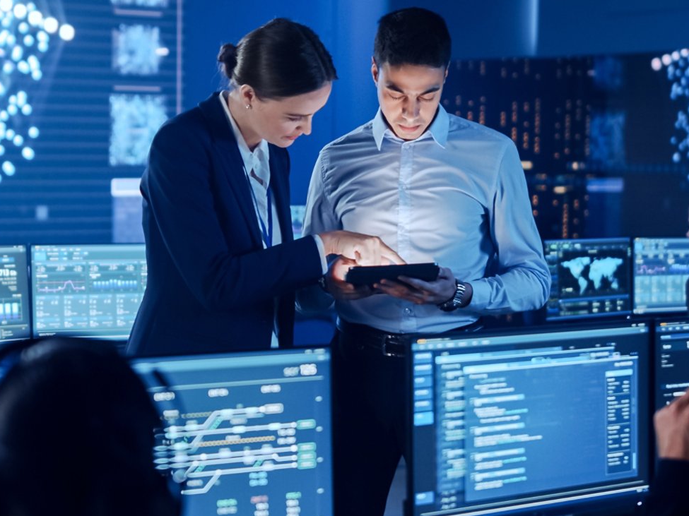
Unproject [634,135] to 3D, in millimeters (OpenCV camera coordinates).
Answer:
(1410, -593, 5174)

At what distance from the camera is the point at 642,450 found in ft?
6.40

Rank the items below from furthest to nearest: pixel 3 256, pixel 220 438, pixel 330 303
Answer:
1. pixel 3 256
2. pixel 330 303
3. pixel 220 438

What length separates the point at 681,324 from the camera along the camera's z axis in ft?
6.49

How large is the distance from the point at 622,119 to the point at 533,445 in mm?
3660

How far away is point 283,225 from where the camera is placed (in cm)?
242

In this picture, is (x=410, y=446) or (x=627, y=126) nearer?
(x=410, y=446)

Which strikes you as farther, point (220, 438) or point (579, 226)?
point (579, 226)

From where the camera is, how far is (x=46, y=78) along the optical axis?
5200mm

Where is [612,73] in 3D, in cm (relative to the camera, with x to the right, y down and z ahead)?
(130, -90, 519)

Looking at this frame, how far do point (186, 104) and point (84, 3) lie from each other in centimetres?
70

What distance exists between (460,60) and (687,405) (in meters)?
4.56

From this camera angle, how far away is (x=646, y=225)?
523 cm

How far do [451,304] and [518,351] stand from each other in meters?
0.56

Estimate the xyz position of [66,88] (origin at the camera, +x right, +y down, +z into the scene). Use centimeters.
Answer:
(-136, -83, 524)

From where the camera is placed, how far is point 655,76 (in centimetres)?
503

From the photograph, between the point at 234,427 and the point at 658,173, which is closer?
the point at 234,427

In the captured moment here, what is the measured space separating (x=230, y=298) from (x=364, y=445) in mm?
448

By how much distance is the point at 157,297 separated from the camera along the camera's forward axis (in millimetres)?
2244

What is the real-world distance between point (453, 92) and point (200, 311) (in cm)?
386

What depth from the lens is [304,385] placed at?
1679 millimetres

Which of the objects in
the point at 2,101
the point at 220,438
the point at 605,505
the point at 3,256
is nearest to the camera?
the point at 220,438

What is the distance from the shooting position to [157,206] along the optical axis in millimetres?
2200
